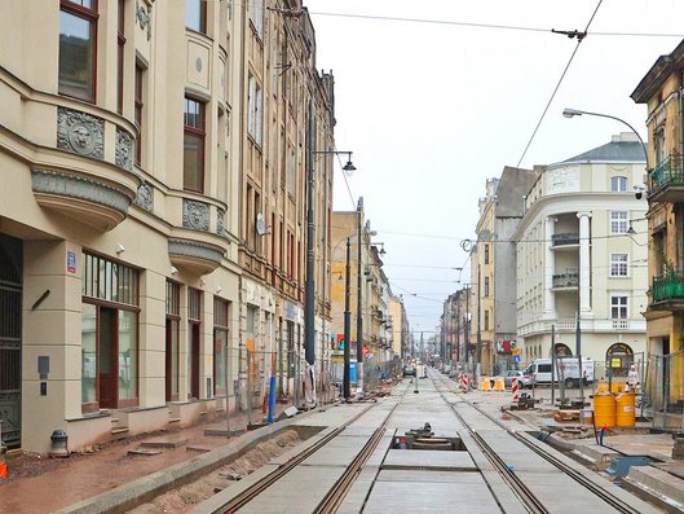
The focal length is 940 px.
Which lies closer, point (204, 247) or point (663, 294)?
point (204, 247)

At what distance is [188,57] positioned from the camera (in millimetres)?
22406

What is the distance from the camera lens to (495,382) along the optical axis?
6352 cm

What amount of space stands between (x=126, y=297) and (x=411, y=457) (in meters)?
6.58

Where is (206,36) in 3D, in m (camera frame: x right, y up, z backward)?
(-3.26, 5.30, -23.30)

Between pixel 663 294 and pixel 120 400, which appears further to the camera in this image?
pixel 663 294

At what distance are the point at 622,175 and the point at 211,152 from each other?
4475cm

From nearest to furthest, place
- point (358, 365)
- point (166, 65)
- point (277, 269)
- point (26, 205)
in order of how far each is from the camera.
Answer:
point (26, 205), point (166, 65), point (277, 269), point (358, 365)

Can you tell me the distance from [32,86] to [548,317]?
180ft

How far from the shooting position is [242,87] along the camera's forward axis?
92.2 feet

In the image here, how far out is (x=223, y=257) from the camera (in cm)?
2494

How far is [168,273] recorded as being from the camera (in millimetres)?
21548

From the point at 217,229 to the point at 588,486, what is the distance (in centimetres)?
1244

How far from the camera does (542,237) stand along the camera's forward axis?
6631 centimetres

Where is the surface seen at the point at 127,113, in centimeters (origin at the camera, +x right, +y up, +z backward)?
(-393, 263, -1777)

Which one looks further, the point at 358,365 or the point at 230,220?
the point at 358,365

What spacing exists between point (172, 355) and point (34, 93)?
31.0ft

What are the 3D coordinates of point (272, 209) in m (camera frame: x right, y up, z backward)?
(-2.56, 1.75, -35.11)

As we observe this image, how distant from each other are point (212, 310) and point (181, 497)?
1396 centimetres

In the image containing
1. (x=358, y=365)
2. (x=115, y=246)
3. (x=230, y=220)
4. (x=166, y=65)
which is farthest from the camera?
(x=358, y=365)

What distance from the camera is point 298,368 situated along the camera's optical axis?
34.9 m

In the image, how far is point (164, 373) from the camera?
2113 cm

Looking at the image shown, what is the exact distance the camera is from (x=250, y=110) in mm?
29944
